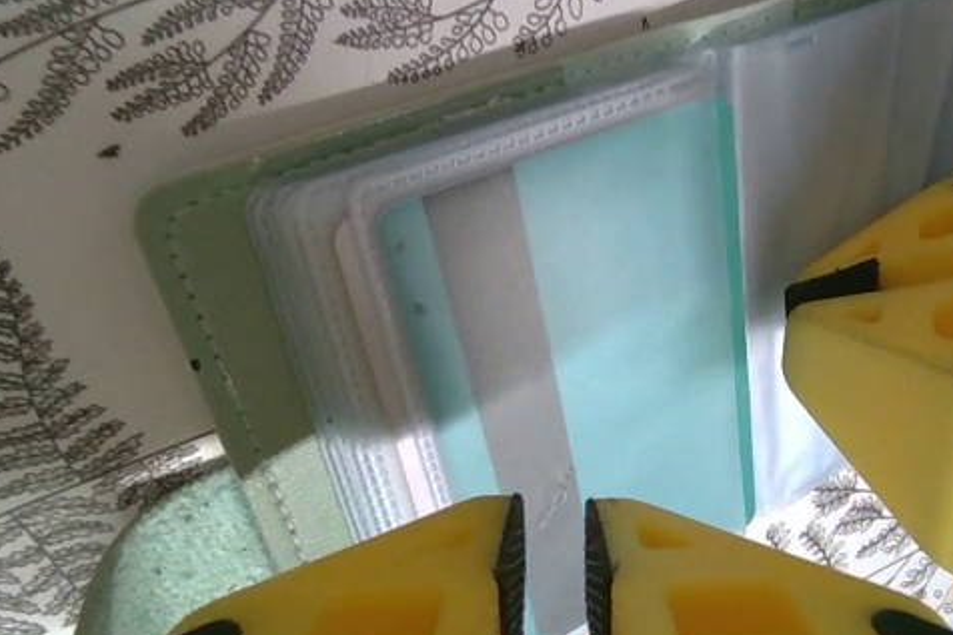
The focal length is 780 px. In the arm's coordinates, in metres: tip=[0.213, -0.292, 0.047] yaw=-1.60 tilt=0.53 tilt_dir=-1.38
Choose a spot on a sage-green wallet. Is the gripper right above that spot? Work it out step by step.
Sage-green wallet: at (501, 285)
Spot straight below the gripper: (472, 436)
Error right in the picture ≈ 0.005 m
Error up in the picture ≈ 0.022 m
Picture right, in the arm's axes = (cos(yaw), sin(yaw)) = (cos(-1.60), sin(-1.60)) = (-0.029, -1.000)
Picture up, in the arm's axes = (-sin(yaw), cos(yaw)) = (1.000, -0.029)
Move = error right · picture right + error up · picture up = 0.005 · (-0.029, -1.000) + 0.022 · (1.000, -0.029) = (0.022, -0.006) m
Target = tip + move = (0.213, -0.292) + (0.022, -0.006) = (0.235, -0.298) m
Distance to move = √(0.022² + (-0.006)²) = 0.023 m
Lined up (within 0.02 m)? 0.023 ≥ 0.02, so no
